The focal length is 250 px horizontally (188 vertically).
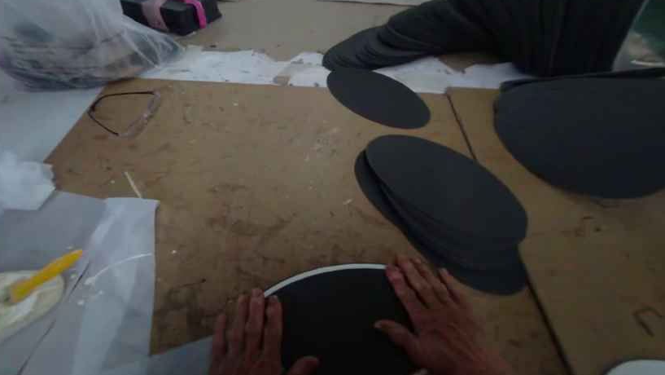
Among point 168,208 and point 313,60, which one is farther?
point 313,60

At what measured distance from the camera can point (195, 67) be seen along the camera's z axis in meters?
0.491

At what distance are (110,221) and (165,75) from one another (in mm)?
411

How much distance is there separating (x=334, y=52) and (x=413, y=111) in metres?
0.257

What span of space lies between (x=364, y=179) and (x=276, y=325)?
271mm

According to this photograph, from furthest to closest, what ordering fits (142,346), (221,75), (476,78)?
(476,78), (221,75), (142,346)

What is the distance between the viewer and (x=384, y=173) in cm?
39.7

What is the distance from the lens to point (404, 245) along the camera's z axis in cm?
38.4

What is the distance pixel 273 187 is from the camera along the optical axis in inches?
15.57

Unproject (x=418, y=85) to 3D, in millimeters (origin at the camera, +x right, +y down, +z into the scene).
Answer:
(176, -279, 528)

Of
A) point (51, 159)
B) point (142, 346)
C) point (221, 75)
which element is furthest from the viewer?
point (221, 75)

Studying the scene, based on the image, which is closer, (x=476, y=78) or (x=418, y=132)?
(x=418, y=132)

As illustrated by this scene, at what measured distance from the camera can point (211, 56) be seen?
51.1 cm

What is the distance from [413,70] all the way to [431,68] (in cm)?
4.4

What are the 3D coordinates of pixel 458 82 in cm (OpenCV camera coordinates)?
(26.1, -29.3, 54.6)

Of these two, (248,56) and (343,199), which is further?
(248,56)

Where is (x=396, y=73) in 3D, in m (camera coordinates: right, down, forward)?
(0.138, -0.326, 0.542)

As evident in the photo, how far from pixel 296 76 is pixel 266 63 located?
93 mm

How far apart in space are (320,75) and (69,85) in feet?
1.703

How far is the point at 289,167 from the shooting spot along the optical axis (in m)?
0.413

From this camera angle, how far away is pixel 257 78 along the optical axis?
19.55 inches

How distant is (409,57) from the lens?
21.94 inches

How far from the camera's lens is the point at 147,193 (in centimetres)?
36.1
